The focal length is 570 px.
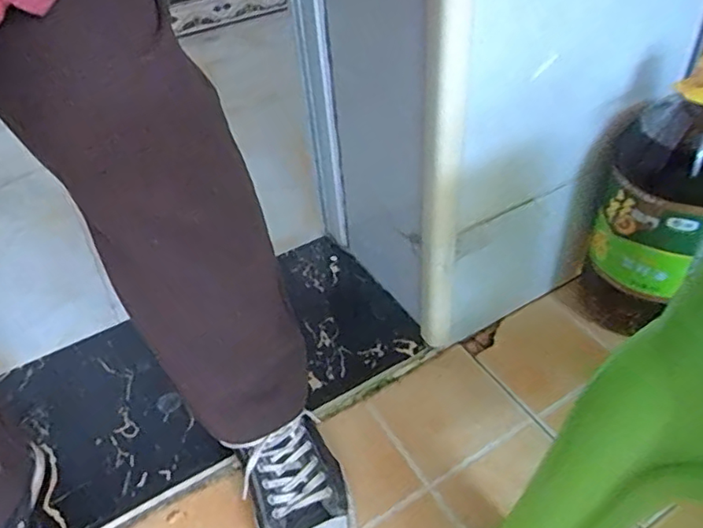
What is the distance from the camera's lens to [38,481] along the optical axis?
0.618 metres

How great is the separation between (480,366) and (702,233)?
0.296m

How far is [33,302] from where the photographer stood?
83.2 cm

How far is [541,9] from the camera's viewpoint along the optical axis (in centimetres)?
61.5

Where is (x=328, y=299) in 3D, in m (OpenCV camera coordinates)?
(-0.032, 0.051, 0.812)

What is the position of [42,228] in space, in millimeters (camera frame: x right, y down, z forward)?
(-541, -63, 1002)

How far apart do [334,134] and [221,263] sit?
1.188ft

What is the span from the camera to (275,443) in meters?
0.571

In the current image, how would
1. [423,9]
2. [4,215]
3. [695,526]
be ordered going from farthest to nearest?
[4,215] → [695,526] → [423,9]

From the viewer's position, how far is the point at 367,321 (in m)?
0.780

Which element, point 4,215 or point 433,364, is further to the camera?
point 4,215

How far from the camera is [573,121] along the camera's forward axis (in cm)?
65.5

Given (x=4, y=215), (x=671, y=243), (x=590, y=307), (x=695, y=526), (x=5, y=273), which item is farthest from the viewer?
(x=4, y=215)

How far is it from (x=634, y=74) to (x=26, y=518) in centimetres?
77.9

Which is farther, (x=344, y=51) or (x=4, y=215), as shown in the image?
(x=4, y=215)

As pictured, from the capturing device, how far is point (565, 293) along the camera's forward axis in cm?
80.2

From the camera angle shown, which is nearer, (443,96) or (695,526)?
(443,96)

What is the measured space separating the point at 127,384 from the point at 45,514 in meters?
0.168

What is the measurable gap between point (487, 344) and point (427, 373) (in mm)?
101

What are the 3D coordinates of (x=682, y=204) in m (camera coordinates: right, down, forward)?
(0.347, -0.062, 0.589)

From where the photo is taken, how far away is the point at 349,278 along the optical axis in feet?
2.759

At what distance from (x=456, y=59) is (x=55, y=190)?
894mm

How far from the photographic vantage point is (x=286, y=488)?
0.556 m
